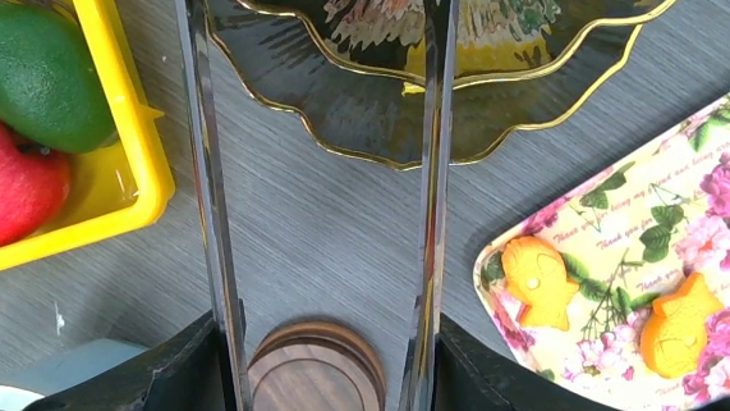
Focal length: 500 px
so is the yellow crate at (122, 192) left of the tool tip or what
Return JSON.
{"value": true}
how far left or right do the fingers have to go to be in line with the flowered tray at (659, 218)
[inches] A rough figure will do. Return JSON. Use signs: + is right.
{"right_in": 8}
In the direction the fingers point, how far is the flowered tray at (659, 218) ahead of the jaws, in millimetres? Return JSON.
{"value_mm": 128}
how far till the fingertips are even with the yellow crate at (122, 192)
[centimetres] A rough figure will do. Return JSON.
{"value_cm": 15}
